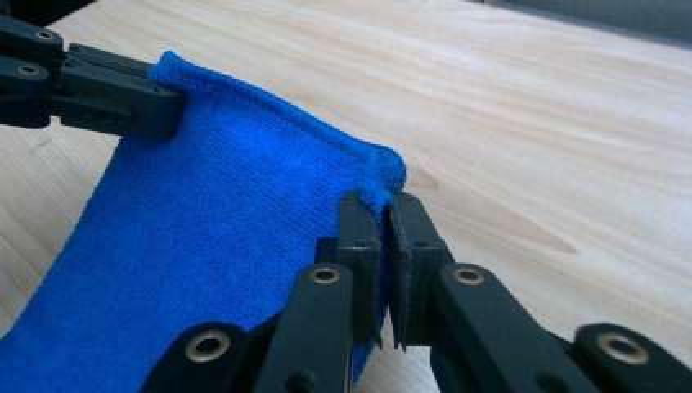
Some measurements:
### How far is pixel 426,164 from me, looking through this camera? Measure in millimetres. Tell me briefly.
Somewhere near 204 millimetres.

### ok so pixel 242,261 and pixel 455,59, which one is further away from the camera in this shot
Tell me briefly.
Pixel 455,59 is the more distant one.

### please estimate depth for pixel 329,148
Measure in millimetres. Tell me briefly.
About 111 millimetres.

### How much distance separates the camera from pixel 440,41? Measure in millimetres. Tell me briefly.
It's roughly 271 millimetres from the lens.

### Find out if pixel 131,176 is farther than 200 millimetres from the camera
(Y/N)
N.

### camera to pixel 640,272 distance pls
Measure in millimetres. Tell me briefly.
Roughly 156 millimetres from the viewpoint.

### If I drew a straight line from pixel 455,59 to pixel 131,176, how long would it be? Measure in millimetres. Tell me briefly.
Around 220 millimetres.

